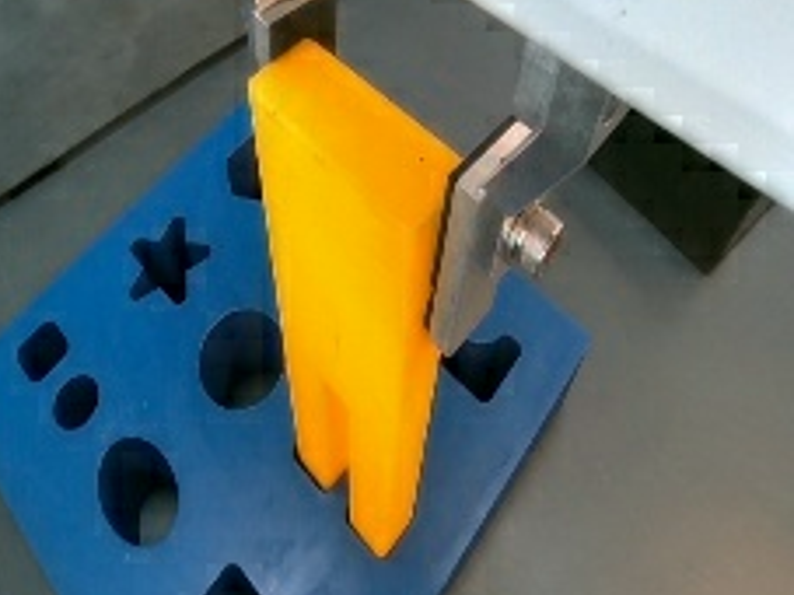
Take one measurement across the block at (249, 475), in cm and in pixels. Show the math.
Actual span ≈ 24.1 cm
Edges: (8, 328), (444, 594)
Apparent span = sqrt((444 - 8)^2 + (594 - 328)^2) = 511 px
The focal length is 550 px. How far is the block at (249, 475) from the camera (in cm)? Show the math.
Distance from the camera = focal length * actual span / apparent span = 550 * 24.1 / 511 = 25.9 cm
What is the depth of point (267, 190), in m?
0.146
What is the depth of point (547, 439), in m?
0.297
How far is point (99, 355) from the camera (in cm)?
27.6
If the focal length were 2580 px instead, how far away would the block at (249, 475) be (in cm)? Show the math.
Distance from the camera = focal length * actual span / apparent span = 2580 * 24.1 / 511 = 121.7 cm
